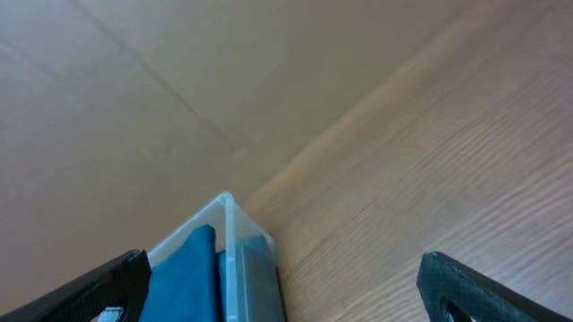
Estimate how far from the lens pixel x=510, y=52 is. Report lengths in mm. 461 mm.
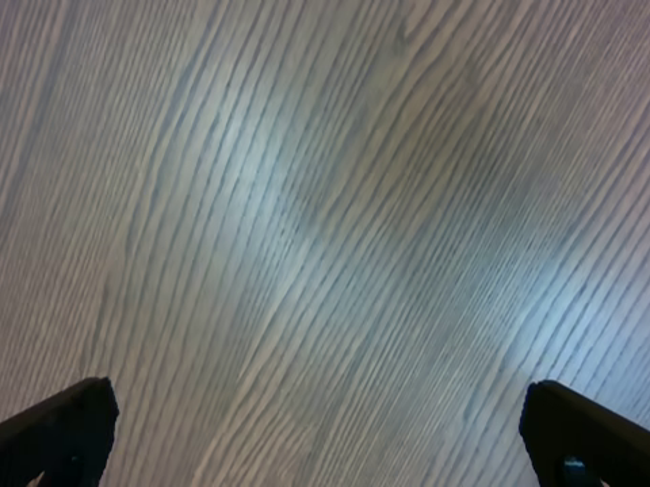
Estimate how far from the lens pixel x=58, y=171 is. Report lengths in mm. 309 mm.
